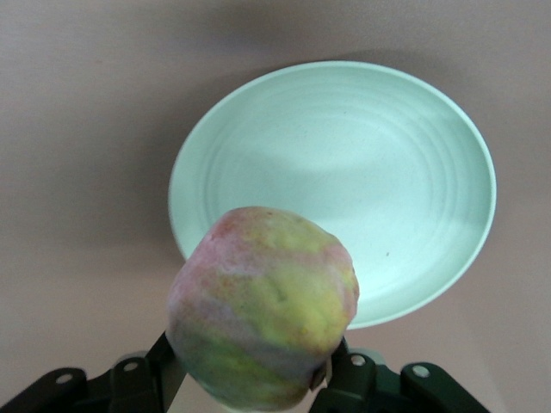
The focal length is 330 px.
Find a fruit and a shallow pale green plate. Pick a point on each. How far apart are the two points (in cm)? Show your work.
Fruit: at (263, 297), depth ≈ 11.4 cm
Shallow pale green plate: at (350, 145), depth ≈ 23.4 cm
Difference across the image ≈ 9.3 cm
Depth difference = 23.4 - 11.4 = 12.0 cm
Straight-line distance = √(difference across the image² + depth difference²) = √(9.3² + 12.0²) = 15.2 cm
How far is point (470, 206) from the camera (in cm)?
24.4
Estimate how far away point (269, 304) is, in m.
0.11
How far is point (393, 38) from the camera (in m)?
0.20
